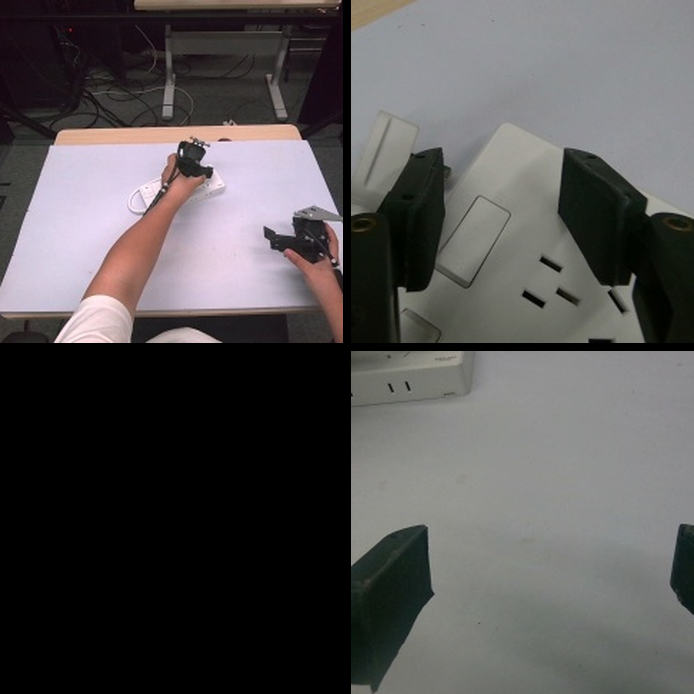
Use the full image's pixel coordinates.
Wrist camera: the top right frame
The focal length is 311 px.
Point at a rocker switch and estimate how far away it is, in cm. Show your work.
Pixel: (474, 239)
Endpoints: (449, 277), (495, 203)
Span in pixels = sqrt((495 - 449)**2 + (277 - 203)**2) = 87 px
Real span ~ 2.9 cm
Distance from the camera = focal length * real span / span in pixels = 311 * 2.9 / 87 = 10.4 cm
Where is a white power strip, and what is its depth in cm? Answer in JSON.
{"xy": [515, 236], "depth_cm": 10.5}
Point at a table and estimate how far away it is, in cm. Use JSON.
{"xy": [643, 86], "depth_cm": 16.4}
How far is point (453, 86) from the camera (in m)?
0.163
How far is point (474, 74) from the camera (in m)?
0.167
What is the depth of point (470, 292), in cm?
9.8
